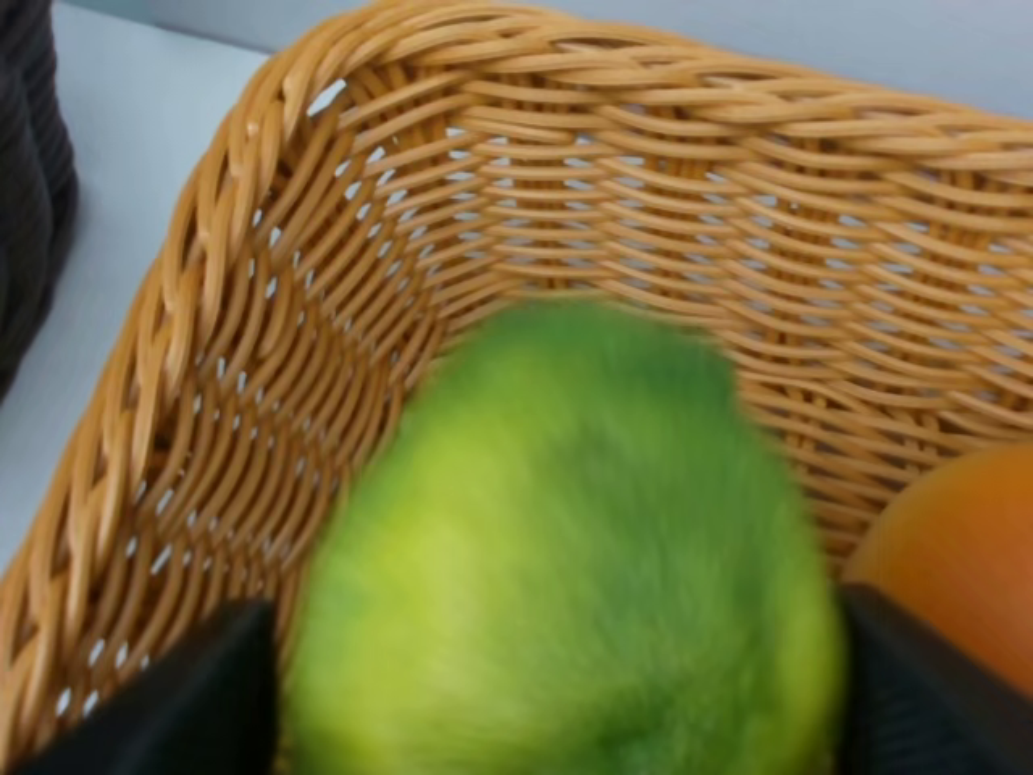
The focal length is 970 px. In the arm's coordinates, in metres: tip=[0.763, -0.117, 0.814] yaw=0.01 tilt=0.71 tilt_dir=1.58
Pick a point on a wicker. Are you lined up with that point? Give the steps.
Wicker: at (533, 178)
Spot straight below the gripper: (552, 643)
Offset right in the picture ≈ 0.001 m
Offset up in the picture ≈ 0.093 m
Picture right, in the arm's axes = (cos(yaw), sin(yaw)) = (cos(0.01), sin(0.01)) = (1.000, 0.010)
Picture up, in the arm's axes = (-sin(yaw), cos(yaw)) = (-0.010, 1.000)
Move = offset right · picture right + offset up · picture up = 0.001 · (1.000, 0.010) + 0.093 · (-0.010, 1.000) = (0.000, 0.093) m
Goal = tip + move = (0.763, -0.117) + (0.000, 0.093) = (0.763, -0.024) m
Distance to move = √(0.000² + 0.093²) = 0.093 m
Lined up (within 0.02 m)? 0.093 ≥ 0.02, so no
